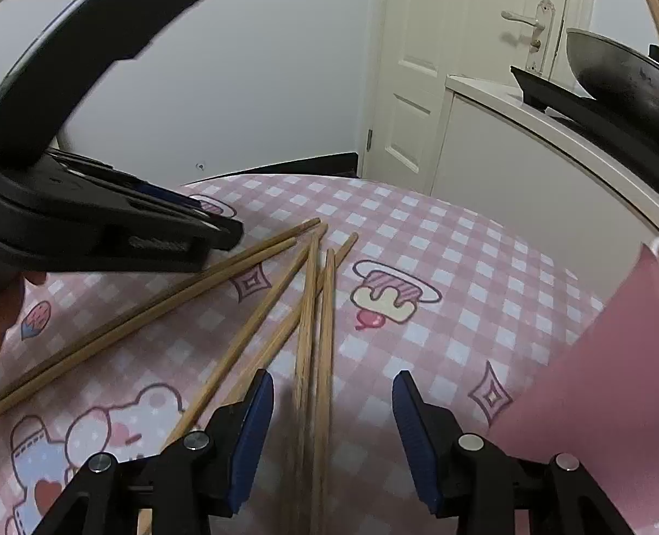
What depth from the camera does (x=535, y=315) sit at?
180 millimetres

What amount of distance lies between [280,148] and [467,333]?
1.516 metres

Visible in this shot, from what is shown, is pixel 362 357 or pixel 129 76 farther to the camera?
pixel 129 76

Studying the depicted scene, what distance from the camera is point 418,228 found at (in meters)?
0.234

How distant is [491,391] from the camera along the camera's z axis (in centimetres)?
14.3

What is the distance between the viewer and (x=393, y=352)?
0.522 feet

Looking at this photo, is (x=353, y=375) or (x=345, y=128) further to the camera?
(x=345, y=128)

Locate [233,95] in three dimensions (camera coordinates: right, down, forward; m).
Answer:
(-0.403, -0.736, 1.256)

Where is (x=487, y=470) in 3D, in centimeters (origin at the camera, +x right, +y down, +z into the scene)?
(3.7, 4.6, 6.0)

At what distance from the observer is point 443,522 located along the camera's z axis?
9.8cm

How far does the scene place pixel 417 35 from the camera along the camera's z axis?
1021 mm

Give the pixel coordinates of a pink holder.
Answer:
[627, 393]

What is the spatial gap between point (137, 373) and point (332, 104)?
156.1cm

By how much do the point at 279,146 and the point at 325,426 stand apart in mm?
1544

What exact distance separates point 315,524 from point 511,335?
14.2 cm

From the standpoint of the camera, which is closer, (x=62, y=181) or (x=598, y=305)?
(x=62, y=181)

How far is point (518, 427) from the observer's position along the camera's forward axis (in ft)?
0.327

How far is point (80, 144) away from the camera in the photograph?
1.065 meters
